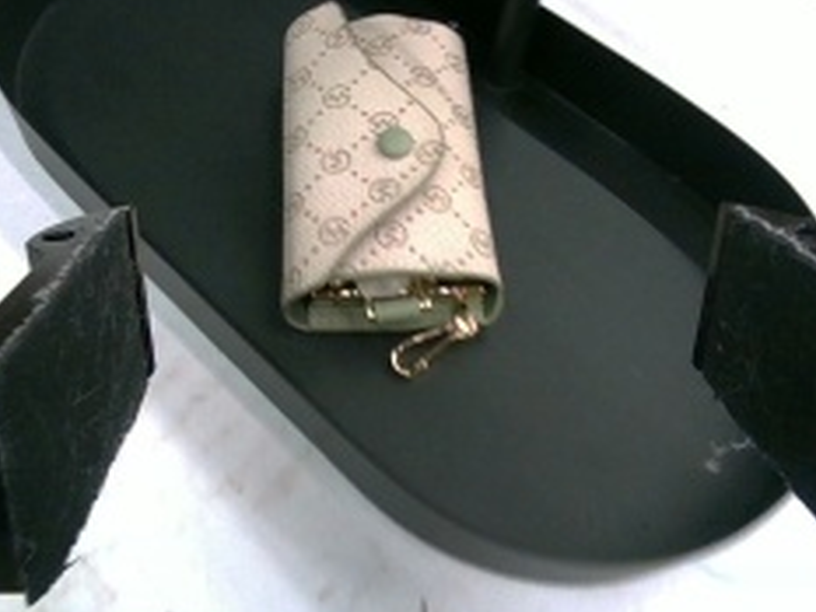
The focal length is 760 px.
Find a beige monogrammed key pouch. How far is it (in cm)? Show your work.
Pixel: (386, 236)
Edge pixels: (285, 169), (481, 169)
Size in the image = 481 - 285 = 196 px
Physical size ≈ 5.8 cm
Distance from the camera = focal length · physical size / size in the image = 760 · 5.8 / 196 = 22.5 cm
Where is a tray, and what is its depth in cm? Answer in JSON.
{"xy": [558, 456], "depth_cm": 20.5}
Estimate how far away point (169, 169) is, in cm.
25.1
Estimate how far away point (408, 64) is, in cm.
24.3
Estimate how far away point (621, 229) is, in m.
0.246
